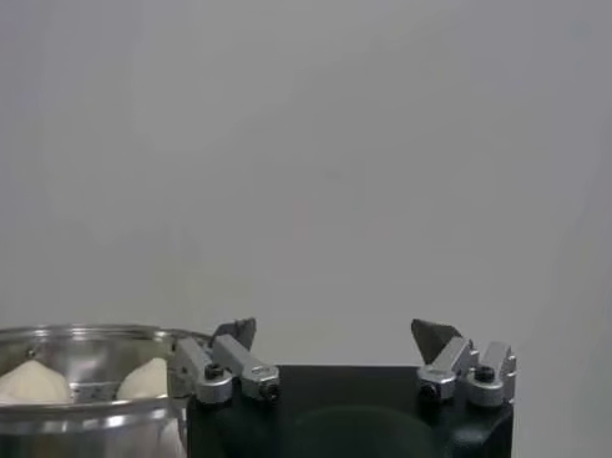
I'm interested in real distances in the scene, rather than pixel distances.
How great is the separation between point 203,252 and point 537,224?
0.51m

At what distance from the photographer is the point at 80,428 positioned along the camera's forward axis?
269 millimetres

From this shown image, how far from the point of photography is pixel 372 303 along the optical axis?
2.001 feet

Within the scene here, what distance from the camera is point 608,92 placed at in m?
0.54

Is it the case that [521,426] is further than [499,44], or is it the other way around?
[499,44]

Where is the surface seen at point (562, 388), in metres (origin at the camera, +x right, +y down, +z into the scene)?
(0.335, 0.209, 0.524)

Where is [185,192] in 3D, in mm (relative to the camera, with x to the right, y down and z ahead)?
(-210, -64, 724)

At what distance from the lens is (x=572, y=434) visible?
0.51 m

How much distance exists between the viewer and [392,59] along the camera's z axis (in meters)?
0.63

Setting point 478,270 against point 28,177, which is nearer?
point 478,270

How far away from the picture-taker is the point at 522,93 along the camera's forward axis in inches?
22.69

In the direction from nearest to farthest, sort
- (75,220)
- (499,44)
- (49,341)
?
(49,341), (499,44), (75,220)

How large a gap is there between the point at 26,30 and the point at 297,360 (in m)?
0.86

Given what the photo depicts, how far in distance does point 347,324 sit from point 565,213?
0.34 meters

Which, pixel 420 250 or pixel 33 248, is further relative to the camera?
pixel 33 248

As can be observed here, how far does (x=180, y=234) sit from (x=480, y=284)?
1.604 feet

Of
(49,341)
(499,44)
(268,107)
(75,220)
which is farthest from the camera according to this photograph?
(75,220)

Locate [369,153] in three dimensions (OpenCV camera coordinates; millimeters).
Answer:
(98, -116, 635)

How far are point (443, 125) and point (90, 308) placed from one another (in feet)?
2.24

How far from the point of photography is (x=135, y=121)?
770mm

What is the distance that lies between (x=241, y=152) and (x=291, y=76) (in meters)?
0.15

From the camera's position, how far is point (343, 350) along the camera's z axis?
61.4 cm

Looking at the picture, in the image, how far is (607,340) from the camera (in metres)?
0.52
